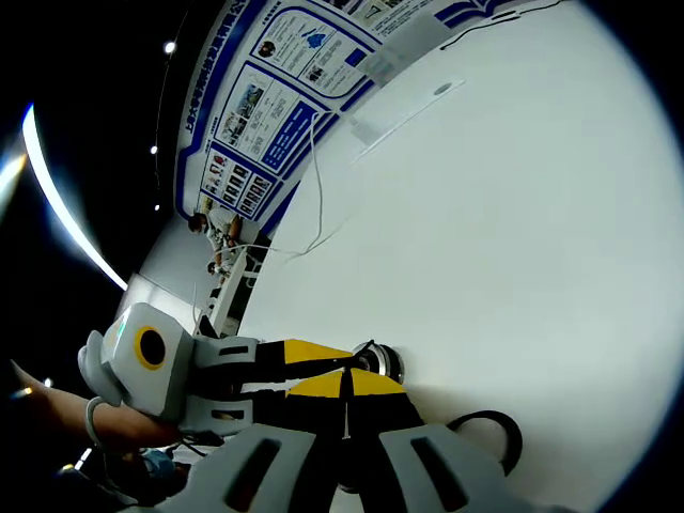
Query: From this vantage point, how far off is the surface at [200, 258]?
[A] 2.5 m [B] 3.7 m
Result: [B] 3.7 m
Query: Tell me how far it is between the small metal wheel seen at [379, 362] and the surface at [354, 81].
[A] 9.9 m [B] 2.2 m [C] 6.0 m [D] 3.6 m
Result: [B] 2.2 m
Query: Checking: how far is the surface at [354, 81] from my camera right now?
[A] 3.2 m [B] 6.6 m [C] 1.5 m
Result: [C] 1.5 m
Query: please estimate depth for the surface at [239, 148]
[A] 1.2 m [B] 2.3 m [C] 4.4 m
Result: [B] 2.3 m
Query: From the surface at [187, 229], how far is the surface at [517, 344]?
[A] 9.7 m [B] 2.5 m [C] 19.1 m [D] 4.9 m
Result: [D] 4.9 m
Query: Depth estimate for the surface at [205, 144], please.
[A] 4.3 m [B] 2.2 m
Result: [B] 2.2 m
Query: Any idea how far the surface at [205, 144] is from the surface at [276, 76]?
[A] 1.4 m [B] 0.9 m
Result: [A] 1.4 m
